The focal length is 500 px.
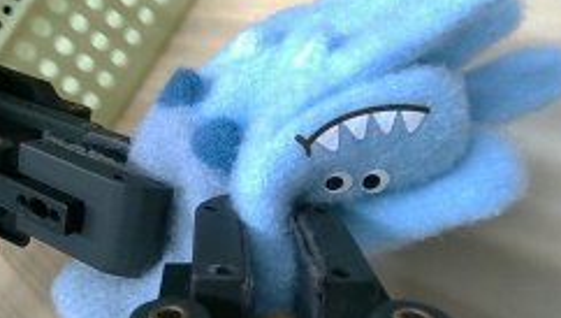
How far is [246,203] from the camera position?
0.096 meters

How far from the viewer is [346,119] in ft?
0.297

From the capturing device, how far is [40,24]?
24.8 centimetres

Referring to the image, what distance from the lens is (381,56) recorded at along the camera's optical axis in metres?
0.093

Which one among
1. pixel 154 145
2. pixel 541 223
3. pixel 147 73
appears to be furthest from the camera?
pixel 147 73

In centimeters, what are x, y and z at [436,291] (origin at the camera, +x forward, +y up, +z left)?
(15.6, -4.0, -4.6)

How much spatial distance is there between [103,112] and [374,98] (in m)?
0.232

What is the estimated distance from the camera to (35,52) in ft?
0.819

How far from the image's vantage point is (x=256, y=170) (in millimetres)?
96

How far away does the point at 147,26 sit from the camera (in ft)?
0.972

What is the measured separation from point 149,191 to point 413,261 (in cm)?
9.2

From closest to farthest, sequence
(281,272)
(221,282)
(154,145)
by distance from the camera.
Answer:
(221,282) < (281,272) < (154,145)

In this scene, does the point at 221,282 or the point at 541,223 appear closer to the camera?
the point at 221,282

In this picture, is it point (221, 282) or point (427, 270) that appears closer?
point (221, 282)

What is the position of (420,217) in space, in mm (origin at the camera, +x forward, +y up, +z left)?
(95, -11, -25)

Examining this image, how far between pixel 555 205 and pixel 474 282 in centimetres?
3.1

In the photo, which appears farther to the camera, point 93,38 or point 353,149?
point 93,38

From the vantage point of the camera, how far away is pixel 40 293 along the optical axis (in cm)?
25.9

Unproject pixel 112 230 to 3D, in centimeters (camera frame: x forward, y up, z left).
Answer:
(11.2, -1.7, 3.9)

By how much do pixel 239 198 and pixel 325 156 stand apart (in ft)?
0.060

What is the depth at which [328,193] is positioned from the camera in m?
0.099
